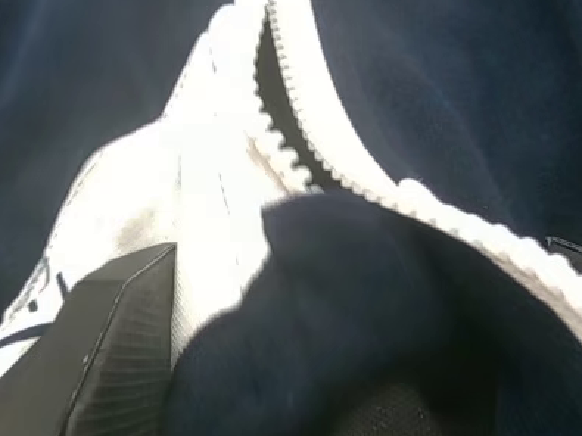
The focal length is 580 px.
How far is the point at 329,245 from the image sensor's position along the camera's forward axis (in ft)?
0.288

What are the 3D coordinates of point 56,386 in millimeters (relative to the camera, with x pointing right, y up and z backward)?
(-25, -18, -63)

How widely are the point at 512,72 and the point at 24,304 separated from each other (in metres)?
0.100

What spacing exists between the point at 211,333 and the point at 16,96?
7.5cm

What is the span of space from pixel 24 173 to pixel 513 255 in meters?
0.097

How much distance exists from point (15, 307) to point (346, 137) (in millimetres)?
65

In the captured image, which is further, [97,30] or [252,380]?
[97,30]

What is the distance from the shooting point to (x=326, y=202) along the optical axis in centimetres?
9.1

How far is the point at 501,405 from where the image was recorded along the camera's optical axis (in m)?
0.082

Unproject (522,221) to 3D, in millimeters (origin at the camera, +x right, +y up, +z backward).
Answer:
(40, -1, -99)

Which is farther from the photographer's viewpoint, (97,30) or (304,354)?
(97,30)

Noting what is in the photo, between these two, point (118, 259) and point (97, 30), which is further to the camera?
point (97, 30)

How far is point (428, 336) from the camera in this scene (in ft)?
0.279

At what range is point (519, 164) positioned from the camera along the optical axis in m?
0.106

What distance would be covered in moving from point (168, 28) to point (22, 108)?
0.116 feet

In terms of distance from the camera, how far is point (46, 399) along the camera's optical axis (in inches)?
2.41

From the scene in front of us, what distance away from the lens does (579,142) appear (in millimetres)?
100

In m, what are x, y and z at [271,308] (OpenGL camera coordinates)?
(-0.003, -0.013, -0.086)

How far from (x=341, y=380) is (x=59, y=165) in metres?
0.075

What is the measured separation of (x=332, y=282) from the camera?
86 millimetres

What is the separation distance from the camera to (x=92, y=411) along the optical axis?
0.208ft
